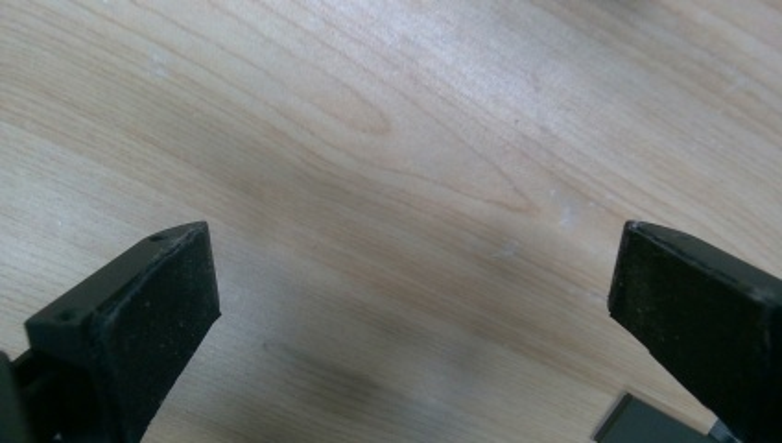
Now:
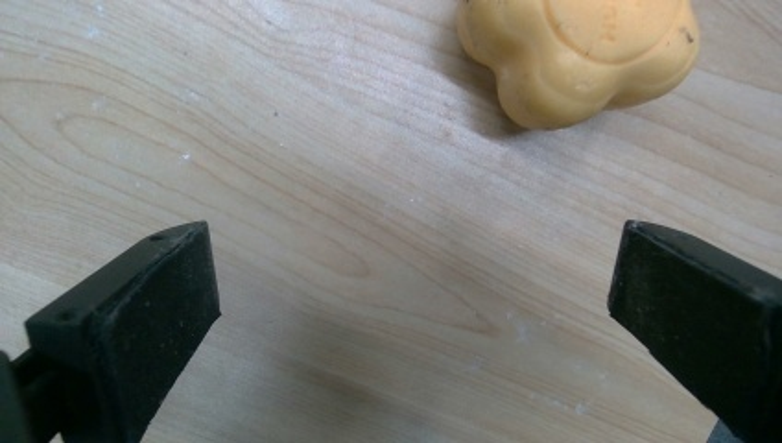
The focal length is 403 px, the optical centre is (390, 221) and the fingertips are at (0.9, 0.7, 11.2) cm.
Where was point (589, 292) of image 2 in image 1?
[647, 170]
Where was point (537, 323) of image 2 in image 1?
[584, 204]
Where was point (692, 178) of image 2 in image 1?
out of view
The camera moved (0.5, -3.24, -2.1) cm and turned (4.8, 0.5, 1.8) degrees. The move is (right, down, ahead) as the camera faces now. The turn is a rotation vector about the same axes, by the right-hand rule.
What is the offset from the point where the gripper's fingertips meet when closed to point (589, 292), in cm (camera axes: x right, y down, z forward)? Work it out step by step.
In image 1: (647, 170)
Lens distortion: small
Without the rotation = (647, 170) rotated by (-4.8, -0.5, -1.8) degrees = (639, 196)
Disparity in y = 196 - 292 = -96 px
Pixels from centre = 196 - 221 = -25 px
Depth = (focal length * move down - pixels from centre * move ahead) / disparity = (403 * (-3.24) - (-25) * (-2.1)) / (-96) = (-1305.72 - 52.5) / (-96) = -1358.22 / (-96) = 14.1 cm
Right of the camera = (x - centre x) * depth / focal length = (589 - 390) * 14.1 / 403 = 7.0 cm
Down from the camera = (y - centre y) * depth / focal length = (292 - 221) * 14.1 / 403 = 2.5 cm
From the fingertips = (right, down, depth) - fingertips = (7.0, 2.5, 14.1) - (0.9, 0.7, 11.2) = (6.1, 1.8, 2.9) cm
If I closed now, would that point be between the fingertips? no
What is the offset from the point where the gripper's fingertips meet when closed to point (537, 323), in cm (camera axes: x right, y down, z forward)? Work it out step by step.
In image 1: (584, 204)
Lens distortion: small
Without the rotation = (584, 204) rotated by (-4.8, -0.5, -1.8) degrees = (579, 232)
Disparity in y = 232 - 323 = -91 px
Pixels from centre = 232 - 221 = 11 px
Depth = (focal length * move down - pixels from centre * move ahead) / disparity = (403 * (-3.24) - 11 * (-2.1)) / (-91) = (-1305.72 - (-23.1)) / (-91) = -1282.62 / (-91) = 14.1 cm
Right of the camera = (x - centre x) * depth / focal length = (537 - 390) * 14.1 / 403 = 5.1 cm
Down from the camera = (y - centre y) * depth / focal length = (323 - 221) * 14.1 / 403 = 3.6 cm
From the fingertips = (right, down, depth) - fingertips = (5.1, 3.6, 14.1) - (0.9, 0.7, 11.2) = (4.2, 2.9, 2.9) cm
If I closed now, would that point be between the fingertips? no
